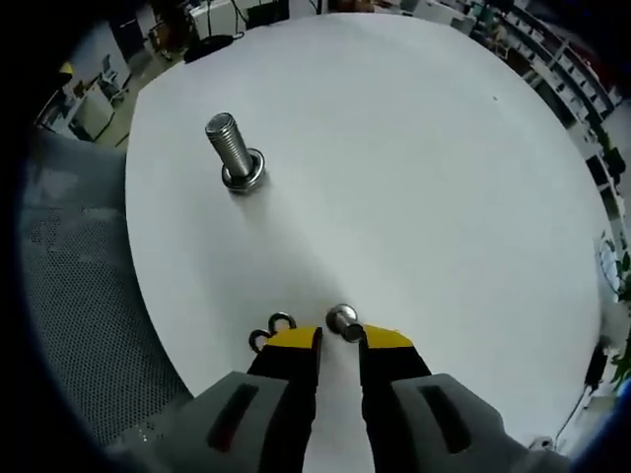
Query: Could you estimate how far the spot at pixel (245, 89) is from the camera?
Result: roughly 20.1cm
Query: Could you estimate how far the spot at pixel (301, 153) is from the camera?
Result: roughly 17.2cm
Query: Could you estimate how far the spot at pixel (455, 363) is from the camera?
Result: roughly 12.7cm
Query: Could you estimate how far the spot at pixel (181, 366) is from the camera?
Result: roughly 11.4cm
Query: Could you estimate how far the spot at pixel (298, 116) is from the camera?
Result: roughly 18.6cm
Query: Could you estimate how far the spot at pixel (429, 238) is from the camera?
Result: roughly 15.6cm
